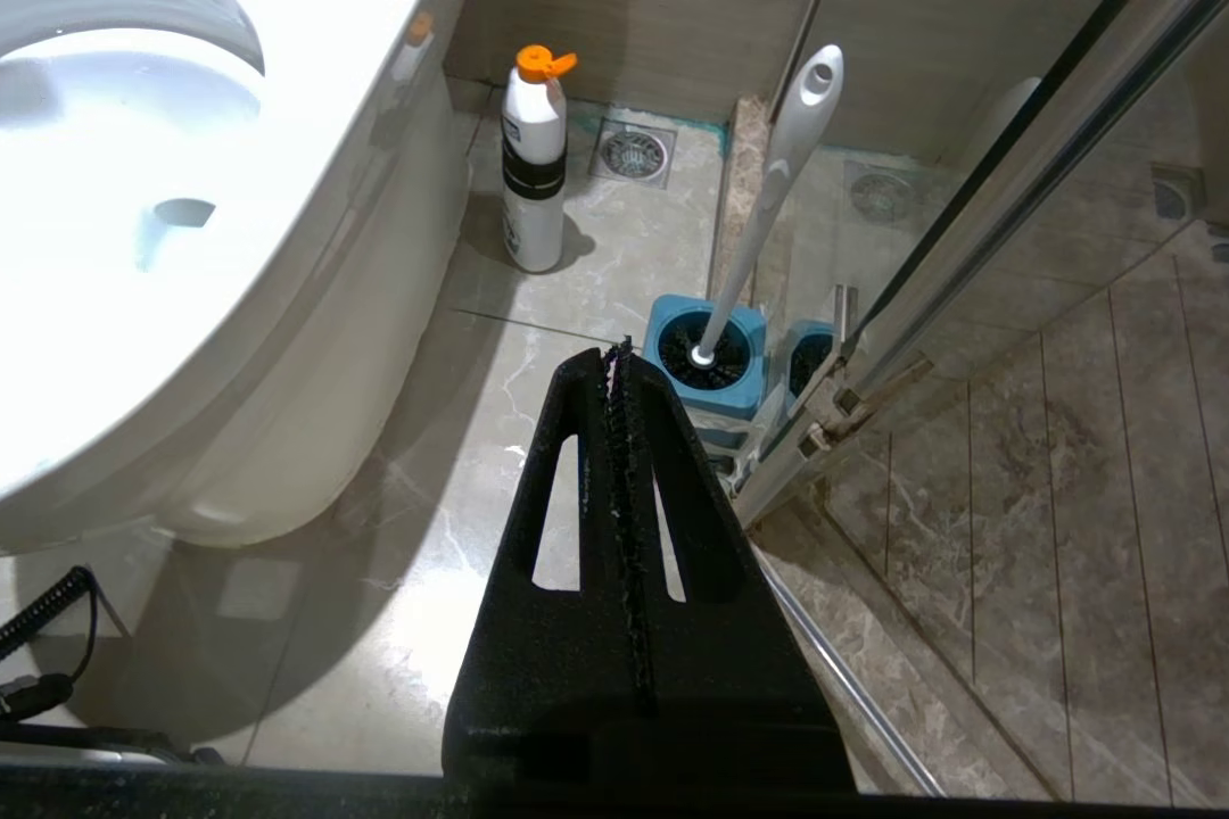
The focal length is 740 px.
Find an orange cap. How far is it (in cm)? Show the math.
Location: (538, 69)
Opposite edges: (517, 63), (576, 63)
Span in the image = 576 - 517 = 59 px
Physical span ≈ 5.0 cm
Depth = focal length * physical span / span in the image = 740 * 5.0 / 59 = 62.7 cm
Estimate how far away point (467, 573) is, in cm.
68.1
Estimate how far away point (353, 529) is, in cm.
69.8
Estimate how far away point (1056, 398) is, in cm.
69.7
